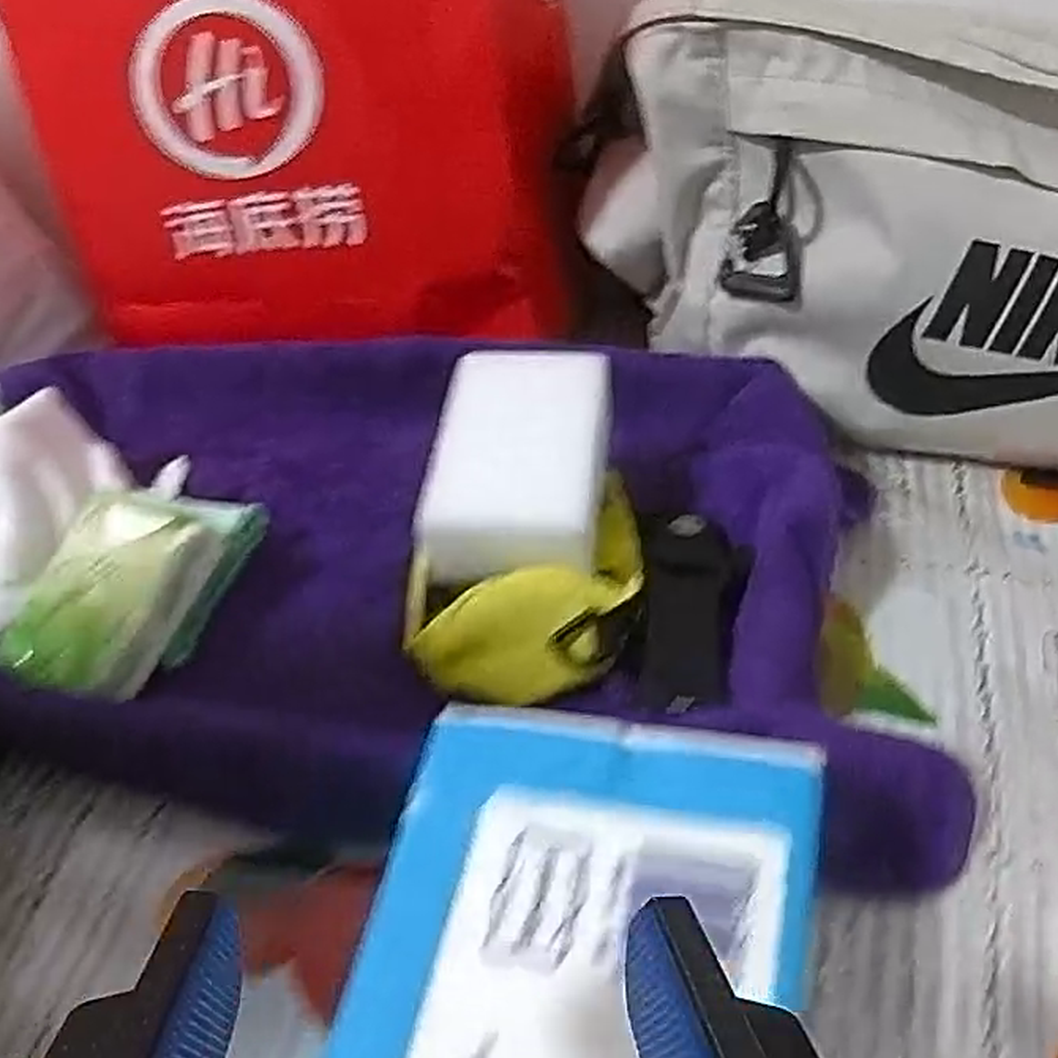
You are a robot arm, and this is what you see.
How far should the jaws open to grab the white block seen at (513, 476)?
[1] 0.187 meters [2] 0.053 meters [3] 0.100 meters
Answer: [2]
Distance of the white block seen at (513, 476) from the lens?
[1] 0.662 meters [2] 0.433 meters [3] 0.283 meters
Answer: [3]
